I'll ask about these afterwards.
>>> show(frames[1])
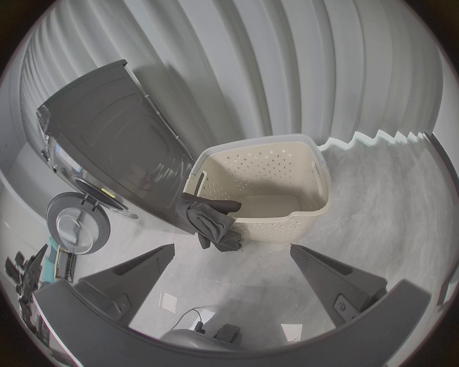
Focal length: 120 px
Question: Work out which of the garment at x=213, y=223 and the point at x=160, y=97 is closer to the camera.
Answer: It's the garment at x=213, y=223.

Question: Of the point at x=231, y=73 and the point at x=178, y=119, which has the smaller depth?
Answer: Looks like the point at x=231, y=73.

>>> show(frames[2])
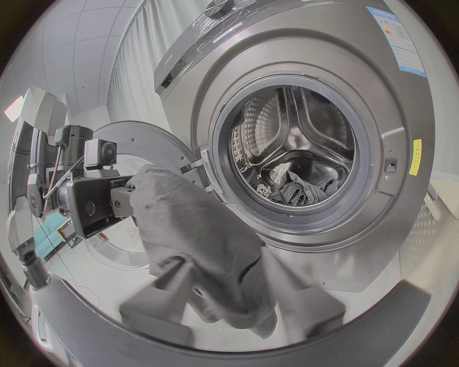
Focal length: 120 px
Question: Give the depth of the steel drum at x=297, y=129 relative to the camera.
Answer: Somewhere near 15.5 inches.

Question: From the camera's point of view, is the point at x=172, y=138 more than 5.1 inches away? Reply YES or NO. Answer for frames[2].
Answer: YES

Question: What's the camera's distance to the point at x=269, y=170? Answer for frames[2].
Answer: I'd say 22.5 inches.

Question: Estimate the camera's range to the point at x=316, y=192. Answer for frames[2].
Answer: Roughly 14.2 inches from the viewpoint.

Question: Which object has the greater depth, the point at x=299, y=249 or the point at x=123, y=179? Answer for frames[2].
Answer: The point at x=299, y=249.

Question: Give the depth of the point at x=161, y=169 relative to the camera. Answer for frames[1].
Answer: Its depth is about 19.5 inches.

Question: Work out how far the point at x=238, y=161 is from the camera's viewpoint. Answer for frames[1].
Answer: I'd estimate 19.0 inches.

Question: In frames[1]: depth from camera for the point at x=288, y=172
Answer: Its depth is about 18.1 inches.

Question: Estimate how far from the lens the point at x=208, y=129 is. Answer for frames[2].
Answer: The point at x=208, y=129 sits about 11.1 inches away.

